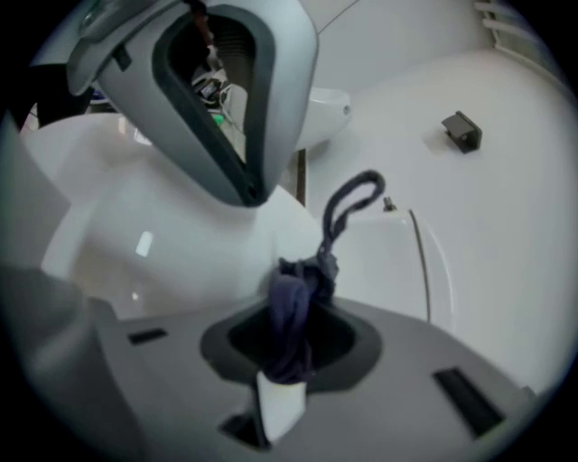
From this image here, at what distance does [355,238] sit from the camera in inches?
10.30

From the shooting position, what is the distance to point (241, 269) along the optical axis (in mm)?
107

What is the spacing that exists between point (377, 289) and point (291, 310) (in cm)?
21.0

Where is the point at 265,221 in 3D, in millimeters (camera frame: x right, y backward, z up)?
(-26, -136, 7)

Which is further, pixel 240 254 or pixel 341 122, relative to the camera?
pixel 341 122

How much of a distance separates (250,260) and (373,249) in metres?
0.230

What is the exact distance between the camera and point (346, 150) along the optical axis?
32.03 inches

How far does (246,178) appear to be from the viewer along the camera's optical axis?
6.1 cm

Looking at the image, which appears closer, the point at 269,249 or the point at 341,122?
the point at 269,249

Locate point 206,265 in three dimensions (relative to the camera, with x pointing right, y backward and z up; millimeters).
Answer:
(-61, -88, -27)

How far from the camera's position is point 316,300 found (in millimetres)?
94

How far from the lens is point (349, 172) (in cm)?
73.8

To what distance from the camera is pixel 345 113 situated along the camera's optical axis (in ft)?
1.888

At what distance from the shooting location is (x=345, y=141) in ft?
2.767

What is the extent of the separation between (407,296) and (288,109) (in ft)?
0.972

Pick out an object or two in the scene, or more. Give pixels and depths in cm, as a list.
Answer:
- cloth (295, 303): 8.7 cm

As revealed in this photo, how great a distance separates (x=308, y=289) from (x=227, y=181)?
91 mm

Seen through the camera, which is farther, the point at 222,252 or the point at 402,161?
the point at 402,161
